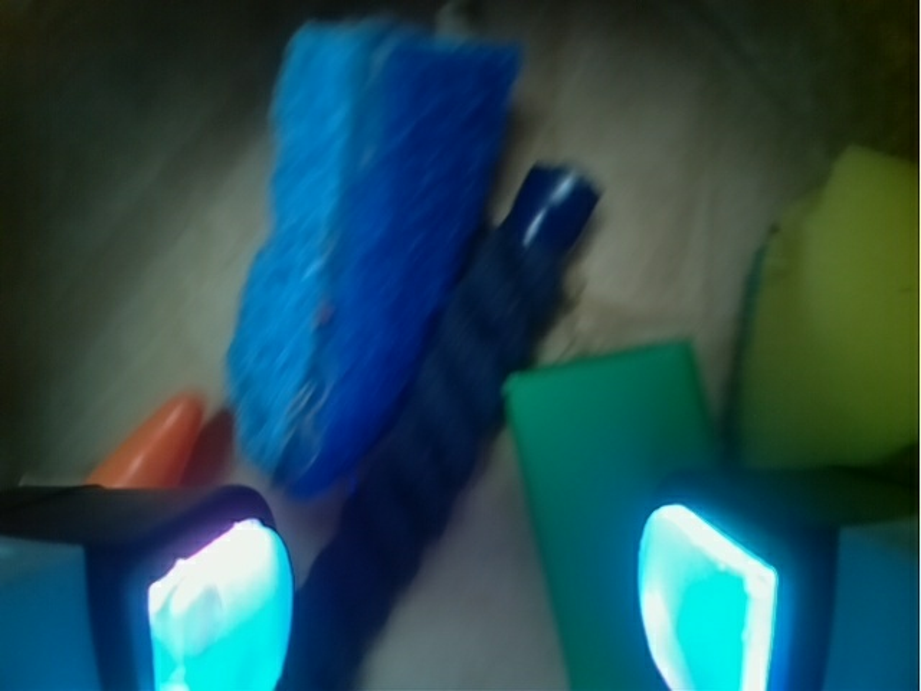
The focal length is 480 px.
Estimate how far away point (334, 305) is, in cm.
6.2
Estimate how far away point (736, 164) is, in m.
0.08
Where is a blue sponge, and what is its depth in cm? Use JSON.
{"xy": [389, 111], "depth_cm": 5.4}
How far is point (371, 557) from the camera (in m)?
0.08
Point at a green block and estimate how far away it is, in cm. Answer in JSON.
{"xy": [606, 425], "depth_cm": 7.1}
